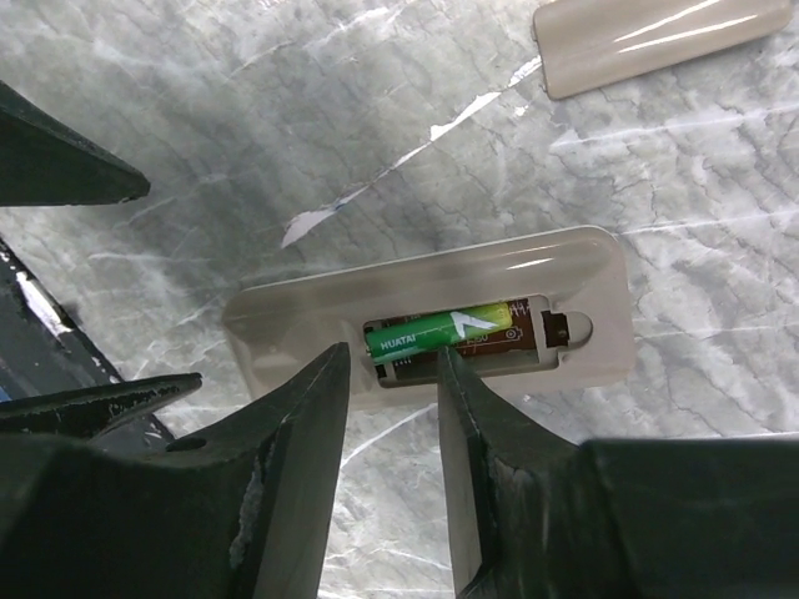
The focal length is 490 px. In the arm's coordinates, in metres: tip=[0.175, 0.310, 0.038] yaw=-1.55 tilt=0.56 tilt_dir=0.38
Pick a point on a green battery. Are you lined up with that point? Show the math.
Green battery: at (390, 343)
Where the gripper would land: (391, 358)
Error right in the image ≈ 0.000 m
Error up in the image ≈ 0.006 m
Image right, in the arm's axes = (cos(yaw), sin(yaw)) = (cos(-1.55), sin(-1.55)) = (0.021, -1.000)
Image up, in the arm's axes = (-sin(yaw), cos(yaw)) = (1.000, 0.021)
Move = error right * image right + error up * image up = 0.000 * (0.021, -1.000) + 0.006 * (1.000, 0.021) = (0.006, 0.000) m
New position = tip + move = (0.175, 0.310) + (0.006, 0.000) = (0.181, 0.310) m
Length of the move = sqrt(0.006^2 + 0.000^2) = 0.006 m
Lined up (within 0.02 m)? 0.006 < 0.02, so yes
